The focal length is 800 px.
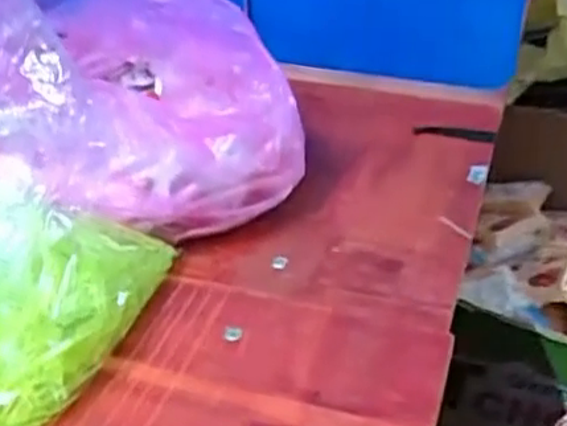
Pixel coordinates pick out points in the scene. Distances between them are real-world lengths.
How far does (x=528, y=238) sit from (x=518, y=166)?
0.12 metres

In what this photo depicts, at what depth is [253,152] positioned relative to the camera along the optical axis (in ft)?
1.70

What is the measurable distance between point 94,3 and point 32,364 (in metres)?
0.33

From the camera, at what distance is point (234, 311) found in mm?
471

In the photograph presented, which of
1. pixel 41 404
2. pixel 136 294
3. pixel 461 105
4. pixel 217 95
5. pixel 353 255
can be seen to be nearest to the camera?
pixel 41 404

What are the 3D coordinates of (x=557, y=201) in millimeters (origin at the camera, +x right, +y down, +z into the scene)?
(324, -13, 957)

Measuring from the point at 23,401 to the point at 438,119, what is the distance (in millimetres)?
393

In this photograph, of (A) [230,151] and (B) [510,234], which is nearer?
(A) [230,151]

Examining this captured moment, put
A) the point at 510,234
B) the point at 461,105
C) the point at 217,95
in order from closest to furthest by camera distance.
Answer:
the point at 217,95
the point at 461,105
the point at 510,234

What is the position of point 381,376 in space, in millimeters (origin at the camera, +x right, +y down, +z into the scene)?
(52, 87, 428)

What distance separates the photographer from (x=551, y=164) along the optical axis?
945mm

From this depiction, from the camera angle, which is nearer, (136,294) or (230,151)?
(136,294)

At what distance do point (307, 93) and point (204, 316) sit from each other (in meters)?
0.28

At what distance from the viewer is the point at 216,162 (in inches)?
19.90

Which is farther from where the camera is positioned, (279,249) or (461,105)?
(461,105)

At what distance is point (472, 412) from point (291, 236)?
275 millimetres

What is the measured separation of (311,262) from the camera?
0.51 metres

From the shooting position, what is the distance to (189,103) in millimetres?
601

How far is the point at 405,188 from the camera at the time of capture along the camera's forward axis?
0.57 metres

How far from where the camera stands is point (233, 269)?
1.655 feet

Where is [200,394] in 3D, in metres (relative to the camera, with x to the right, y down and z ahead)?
(-0.044, 0.095, 0.417)

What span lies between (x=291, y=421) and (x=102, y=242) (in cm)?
15.2

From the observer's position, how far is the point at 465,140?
0.61 metres
